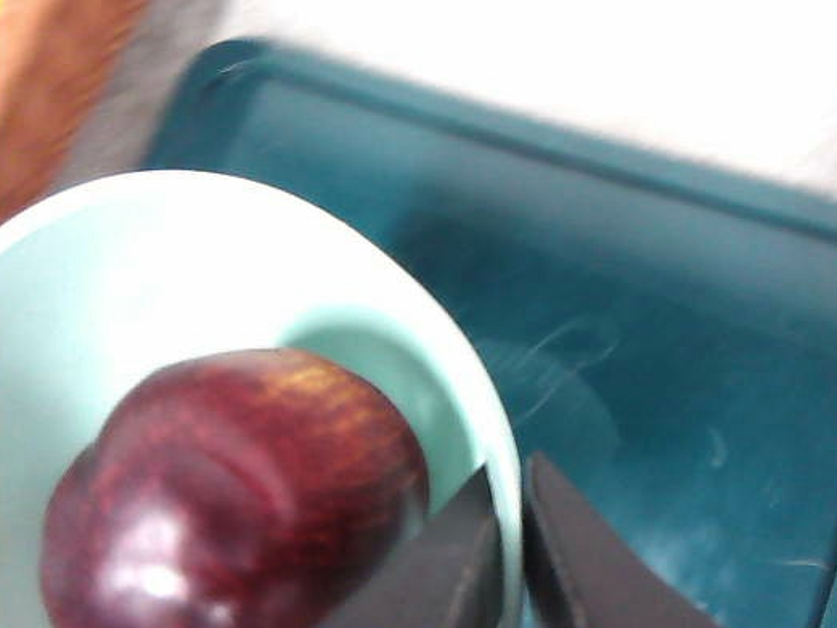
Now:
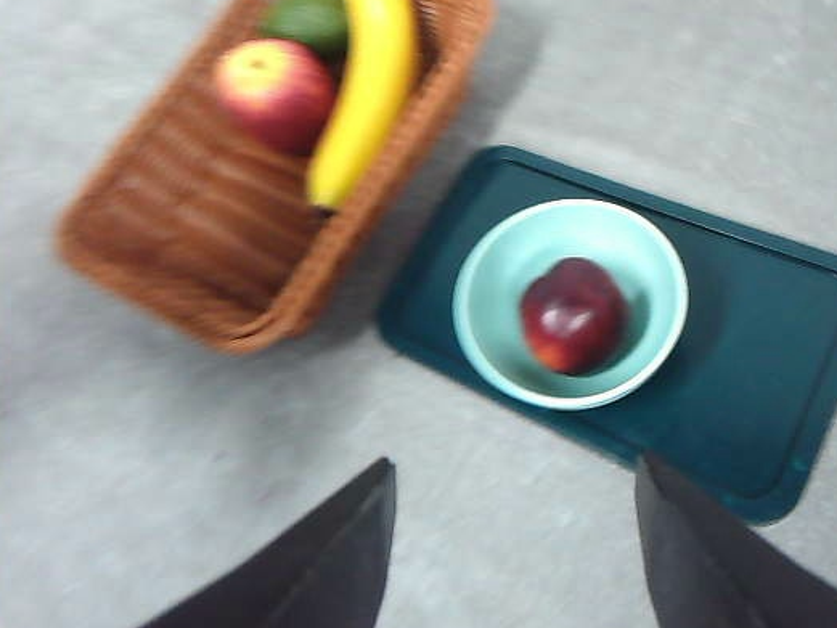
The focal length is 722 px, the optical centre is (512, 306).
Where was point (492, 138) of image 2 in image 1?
[225, 25]
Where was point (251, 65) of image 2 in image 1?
out of view
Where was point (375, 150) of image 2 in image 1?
out of view
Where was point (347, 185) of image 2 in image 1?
out of view
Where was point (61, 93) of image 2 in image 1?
out of view
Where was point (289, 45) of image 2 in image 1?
out of view
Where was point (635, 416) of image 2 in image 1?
hidden
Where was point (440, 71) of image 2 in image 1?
out of view
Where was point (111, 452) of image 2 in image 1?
out of view
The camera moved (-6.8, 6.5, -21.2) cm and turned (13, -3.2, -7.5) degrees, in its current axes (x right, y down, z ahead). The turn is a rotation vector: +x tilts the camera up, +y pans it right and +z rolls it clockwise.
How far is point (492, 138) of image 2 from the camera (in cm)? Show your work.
Same point in image 1: (225, 25)
Lens distortion: small
Corrected for the turn = (225, 25) rotated by (-13, 3.2, 7.5) degrees = (312, 175)
Parallax in x = 312 - 492 = -180 px
Pixels from centre = 312 - 512 = -200 px
Depth = (focal length · move right - pixels from centre · move ahead) / parallax = (722 · (-6.8) - (-200) · (-21.2)) / (-180) = (-4909.6 - 4240) / (-180) = -9149.6 / (-180) = 50.8 cm
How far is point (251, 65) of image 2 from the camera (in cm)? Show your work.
Same point in image 1: out of view, so can't triangulate
Estimated depth ≈ 47.3 cm
